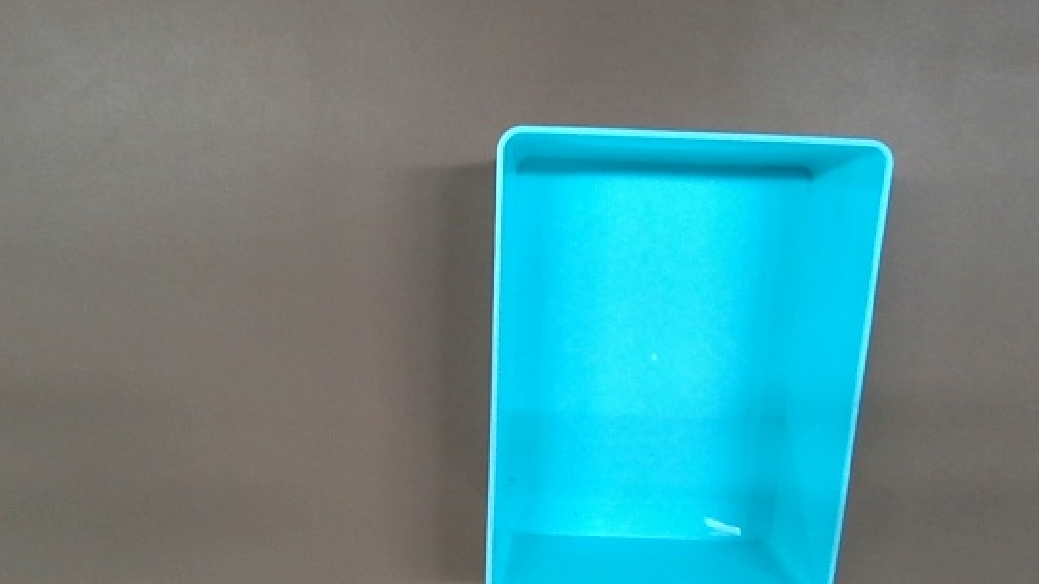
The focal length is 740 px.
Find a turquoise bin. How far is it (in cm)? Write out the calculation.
Location: (689, 272)
Edges: (495, 366), (862, 379)
Size in pixels = √((862 - 495)² + (379 - 366)²) = 367 px
Actual size ≈ 26.6 cm
Depth = focal length · actual size / size in pixels = 740 · 26.6 / 367 = 53.6 cm
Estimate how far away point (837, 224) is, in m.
0.52
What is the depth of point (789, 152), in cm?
49.4
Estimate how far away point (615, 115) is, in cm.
55.1
